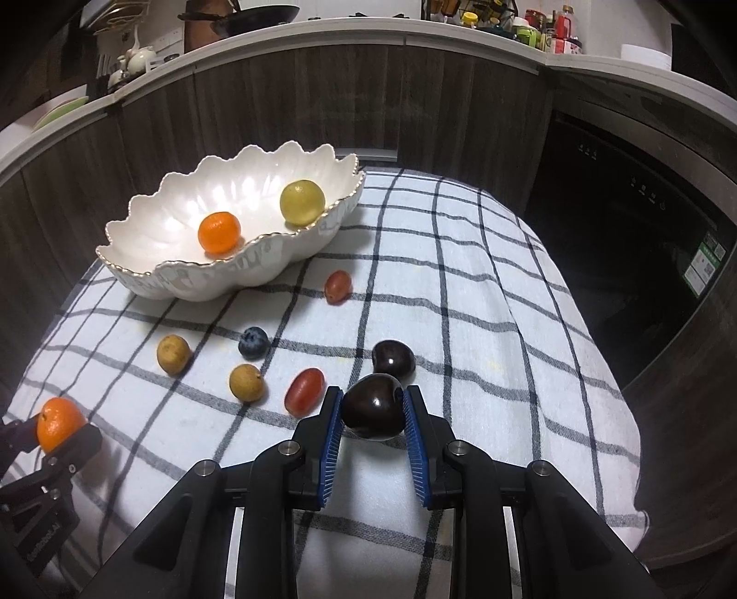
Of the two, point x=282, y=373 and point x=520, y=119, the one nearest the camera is point x=282, y=373.
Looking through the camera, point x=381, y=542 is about 10.5 centimetres away.
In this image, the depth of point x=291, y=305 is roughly 21.3 centimetres.
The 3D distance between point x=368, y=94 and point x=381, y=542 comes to 80.5 centimetres.
